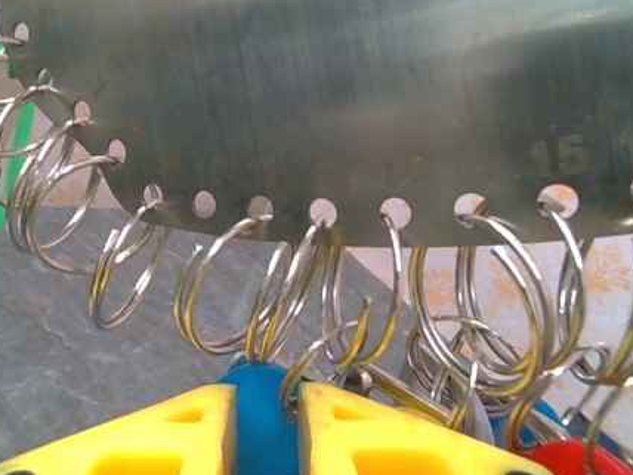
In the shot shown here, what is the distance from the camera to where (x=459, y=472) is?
0.069m

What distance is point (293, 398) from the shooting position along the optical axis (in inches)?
3.45

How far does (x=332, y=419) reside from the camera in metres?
0.079

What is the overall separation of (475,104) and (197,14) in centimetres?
4.2

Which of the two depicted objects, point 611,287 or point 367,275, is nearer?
point 611,287

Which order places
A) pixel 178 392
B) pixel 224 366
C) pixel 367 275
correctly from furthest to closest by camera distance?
pixel 367 275, pixel 224 366, pixel 178 392

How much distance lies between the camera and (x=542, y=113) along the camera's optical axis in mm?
68

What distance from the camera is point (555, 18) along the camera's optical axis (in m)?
0.066

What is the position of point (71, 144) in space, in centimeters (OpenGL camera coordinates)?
(-4.3, 1.6, -9.8)

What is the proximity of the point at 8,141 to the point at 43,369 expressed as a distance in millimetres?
362

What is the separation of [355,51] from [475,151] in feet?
0.065

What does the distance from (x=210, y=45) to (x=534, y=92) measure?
0.146ft

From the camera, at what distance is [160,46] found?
0.085 metres

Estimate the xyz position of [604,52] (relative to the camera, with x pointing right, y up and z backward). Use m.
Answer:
(0.032, 0.020, -0.065)

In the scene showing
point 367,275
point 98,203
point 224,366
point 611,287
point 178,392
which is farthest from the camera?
point 367,275

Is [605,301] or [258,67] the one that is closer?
[258,67]

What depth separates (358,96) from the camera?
0.247ft

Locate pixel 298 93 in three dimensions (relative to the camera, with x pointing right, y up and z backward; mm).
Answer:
(-3, 20, -78)

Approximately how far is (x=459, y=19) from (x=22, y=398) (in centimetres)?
40.8

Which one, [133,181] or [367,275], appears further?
[367,275]

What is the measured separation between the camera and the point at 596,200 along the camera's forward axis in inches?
2.68

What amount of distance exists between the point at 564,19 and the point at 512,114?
12 mm

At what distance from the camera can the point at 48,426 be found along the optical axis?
37.6 cm
